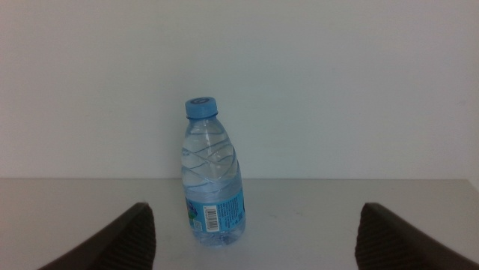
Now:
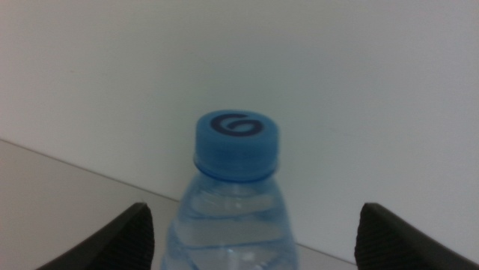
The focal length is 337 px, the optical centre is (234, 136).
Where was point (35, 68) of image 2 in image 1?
[63, 121]
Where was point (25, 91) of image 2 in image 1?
[56, 138]
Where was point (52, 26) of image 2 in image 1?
[74, 93]
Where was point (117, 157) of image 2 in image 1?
[127, 164]
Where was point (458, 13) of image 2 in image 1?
[281, 46]
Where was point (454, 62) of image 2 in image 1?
[287, 67]
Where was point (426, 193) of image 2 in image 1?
[297, 131]
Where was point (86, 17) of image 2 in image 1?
[98, 83]
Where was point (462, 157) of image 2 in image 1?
[305, 108]
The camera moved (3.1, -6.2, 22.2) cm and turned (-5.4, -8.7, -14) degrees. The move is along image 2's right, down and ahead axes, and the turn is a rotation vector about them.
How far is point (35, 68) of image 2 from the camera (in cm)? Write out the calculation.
In image 1: (63, 121)
Lens distortion: small
Corrected for the turn = (63, 121) rotated by (5.4, 8.7, 14) degrees = (133, 58)
Shift in x = 133 − 35 = 98 px
Pixels from centre = 133 − 234 = -101 px
Depth = (focal length × move right − pixels from centre × move ahead) ÷ shift = (337 × 3.1 − (-101) × 22.2) ÷ 98 = (1044.7 − (-2242.2)) ÷ 98 = 3286.9 ÷ 98 = 33.5 cm
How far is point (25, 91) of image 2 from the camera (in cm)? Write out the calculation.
In image 1: (56, 138)
Lens distortion: small
Corrected for the turn = (56, 138) rotated by (5.4, 8.7, 14) degrees = (123, 72)
Shift in x = 123 − 25 = 98 px
Pixels from centre = 123 − 234 = -111 px
Depth = (focal length × move right − pixels from centre × move ahead) ÷ shift = (337 × 3.1 − (-111) × 22.2) ÷ 98 = (1044.7 − (-2464.2)) ÷ 98 = 3508.9 ÷ 98 = 35.8 cm
